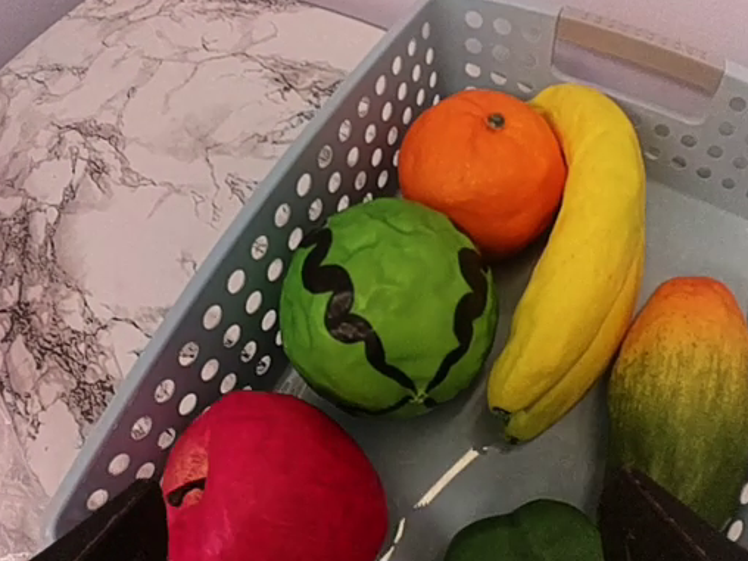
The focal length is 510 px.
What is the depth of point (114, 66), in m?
0.38
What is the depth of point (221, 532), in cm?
11.8
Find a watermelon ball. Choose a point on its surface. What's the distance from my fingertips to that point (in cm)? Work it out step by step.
Where the fingertips would meet: at (381, 512), depth ≈ 9.4 cm
Watermelon ball: at (389, 309), depth ≈ 14.9 cm
Forward = object depth - fingertip depth = 14.9 - 9.4 = 5.5 cm
Right of the fingertips ≈ 0.3 cm
Down from the fingertips ≈ -3.6 cm
Total distance = √(forward² + right² + down²) = √(5.5² + 0.3² + (-3.6)²) = 6.6 cm
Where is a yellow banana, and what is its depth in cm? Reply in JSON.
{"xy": [582, 274], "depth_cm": 16.1}
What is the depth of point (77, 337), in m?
0.25
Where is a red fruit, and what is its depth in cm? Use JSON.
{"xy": [277, 505], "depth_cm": 12.4}
